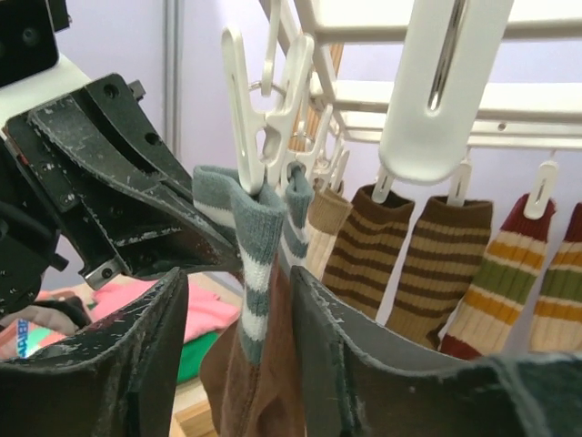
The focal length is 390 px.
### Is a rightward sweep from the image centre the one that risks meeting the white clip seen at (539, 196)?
Yes

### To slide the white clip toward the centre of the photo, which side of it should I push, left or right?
Right

